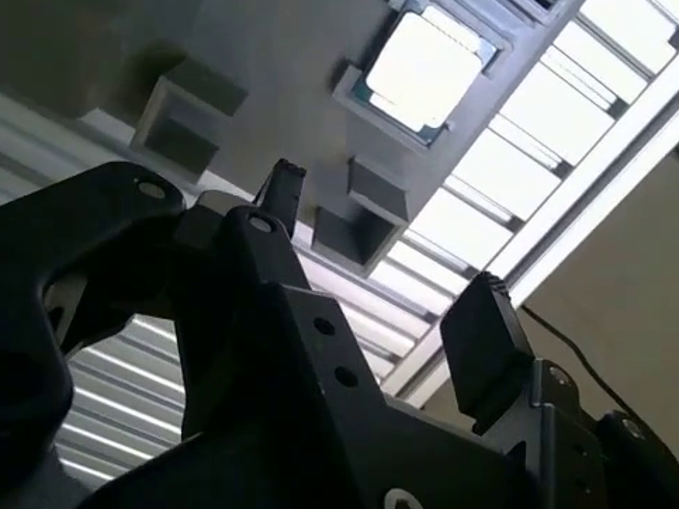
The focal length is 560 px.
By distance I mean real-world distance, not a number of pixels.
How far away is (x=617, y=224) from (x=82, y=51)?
128.2 centimetres

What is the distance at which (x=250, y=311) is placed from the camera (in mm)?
89

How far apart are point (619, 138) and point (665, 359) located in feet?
4.515

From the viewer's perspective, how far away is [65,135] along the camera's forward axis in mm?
293

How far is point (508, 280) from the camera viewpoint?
0.333m

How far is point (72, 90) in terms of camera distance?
13.5 centimetres

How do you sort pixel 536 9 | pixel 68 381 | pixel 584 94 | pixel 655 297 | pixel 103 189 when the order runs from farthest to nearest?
pixel 655 297
pixel 584 94
pixel 536 9
pixel 103 189
pixel 68 381

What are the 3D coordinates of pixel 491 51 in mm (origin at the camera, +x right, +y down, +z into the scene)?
(69, -92, 248)

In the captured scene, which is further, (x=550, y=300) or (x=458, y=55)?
(x=550, y=300)

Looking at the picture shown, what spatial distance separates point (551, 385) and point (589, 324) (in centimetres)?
139.0

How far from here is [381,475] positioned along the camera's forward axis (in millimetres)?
64

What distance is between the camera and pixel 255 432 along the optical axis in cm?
7.5

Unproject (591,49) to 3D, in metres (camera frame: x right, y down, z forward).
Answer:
(0.121, -0.099, 0.261)

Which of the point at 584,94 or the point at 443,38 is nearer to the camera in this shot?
the point at 443,38

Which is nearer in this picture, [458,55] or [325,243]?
[458,55]

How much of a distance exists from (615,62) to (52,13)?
24.5 centimetres

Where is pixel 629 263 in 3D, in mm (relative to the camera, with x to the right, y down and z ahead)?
(680, 21, 1266)

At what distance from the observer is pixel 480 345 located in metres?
0.135

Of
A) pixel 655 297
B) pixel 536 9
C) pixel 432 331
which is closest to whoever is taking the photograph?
pixel 536 9

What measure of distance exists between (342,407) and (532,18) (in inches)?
9.14

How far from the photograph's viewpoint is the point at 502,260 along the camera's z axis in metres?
0.323

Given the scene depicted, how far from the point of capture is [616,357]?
1415mm

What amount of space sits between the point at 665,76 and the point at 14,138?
0.331 metres
